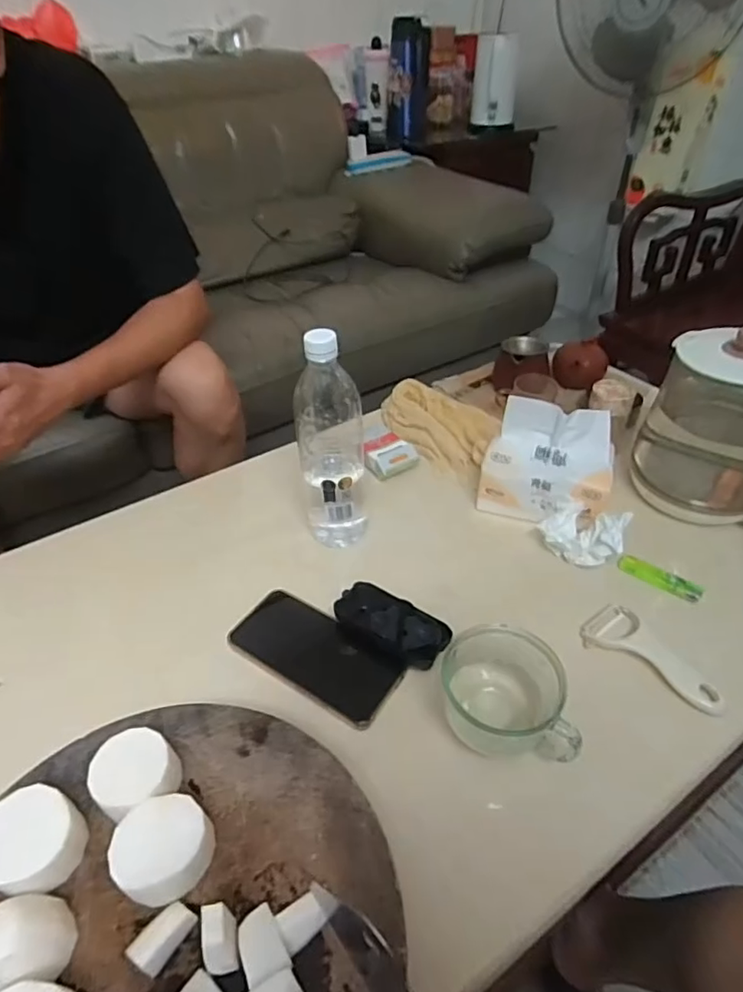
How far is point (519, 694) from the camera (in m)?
0.422
